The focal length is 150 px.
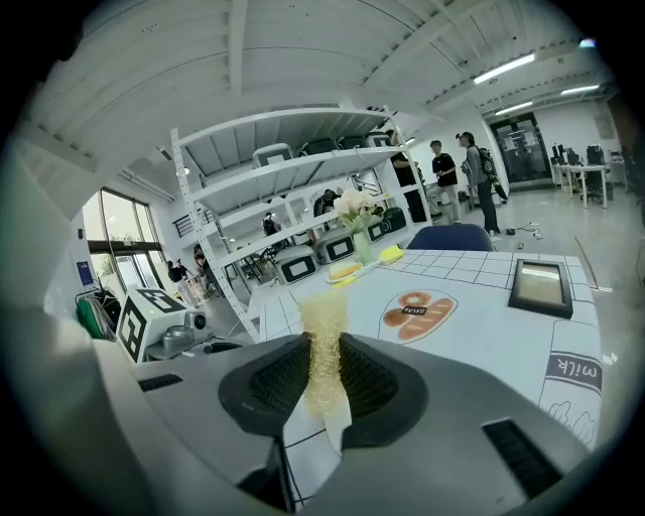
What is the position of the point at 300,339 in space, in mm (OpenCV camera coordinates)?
(-16, 54, 96)

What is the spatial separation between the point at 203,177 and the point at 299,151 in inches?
37.41

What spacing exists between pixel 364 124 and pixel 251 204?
1.482 meters

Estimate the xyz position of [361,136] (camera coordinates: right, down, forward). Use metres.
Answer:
(0.350, -1.187, 1.207)

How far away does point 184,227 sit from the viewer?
4.624 metres

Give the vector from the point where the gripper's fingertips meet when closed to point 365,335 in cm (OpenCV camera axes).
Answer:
(8.3, 8.8, 15.6)

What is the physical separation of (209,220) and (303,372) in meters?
7.090

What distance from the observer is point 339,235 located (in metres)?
1.247

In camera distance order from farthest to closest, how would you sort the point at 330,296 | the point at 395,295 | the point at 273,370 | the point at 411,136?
the point at 411,136, the point at 395,295, the point at 330,296, the point at 273,370

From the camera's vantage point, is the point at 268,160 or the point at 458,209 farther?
the point at 458,209

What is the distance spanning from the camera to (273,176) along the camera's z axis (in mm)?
989

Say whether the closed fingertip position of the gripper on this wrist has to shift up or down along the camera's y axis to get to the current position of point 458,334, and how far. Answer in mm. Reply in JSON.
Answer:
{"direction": "down", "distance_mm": 59}

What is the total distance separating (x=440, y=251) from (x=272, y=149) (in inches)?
47.48

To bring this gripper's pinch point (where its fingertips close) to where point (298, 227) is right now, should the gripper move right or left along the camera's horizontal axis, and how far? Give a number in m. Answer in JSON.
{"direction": "left", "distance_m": 0.156}

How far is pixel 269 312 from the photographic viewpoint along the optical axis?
0.517 m

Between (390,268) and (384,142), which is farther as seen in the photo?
(384,142)

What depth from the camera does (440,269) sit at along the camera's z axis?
1.130 feet

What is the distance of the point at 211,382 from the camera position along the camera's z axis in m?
0.038

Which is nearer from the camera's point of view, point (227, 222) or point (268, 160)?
point (268, 160)

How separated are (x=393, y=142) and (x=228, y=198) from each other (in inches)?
68.64

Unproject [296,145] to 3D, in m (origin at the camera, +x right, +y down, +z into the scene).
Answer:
(-0.297, -1.205, 1.370)

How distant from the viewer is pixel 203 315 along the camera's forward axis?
158mm

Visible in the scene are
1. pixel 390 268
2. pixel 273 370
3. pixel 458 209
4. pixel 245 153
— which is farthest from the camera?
pixel 458 209

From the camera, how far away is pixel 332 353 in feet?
0.320

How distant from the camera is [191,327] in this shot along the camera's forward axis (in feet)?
0.457

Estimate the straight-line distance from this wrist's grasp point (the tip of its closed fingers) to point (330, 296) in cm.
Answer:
2.8

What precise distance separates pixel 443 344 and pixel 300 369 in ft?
0.700
